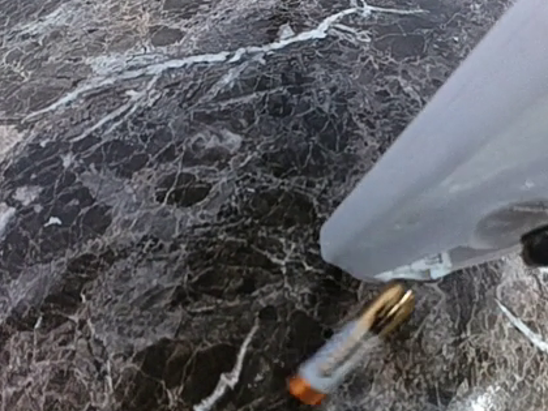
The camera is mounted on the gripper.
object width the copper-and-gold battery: 1.2 cm.
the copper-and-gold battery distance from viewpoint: 12.7 cm.
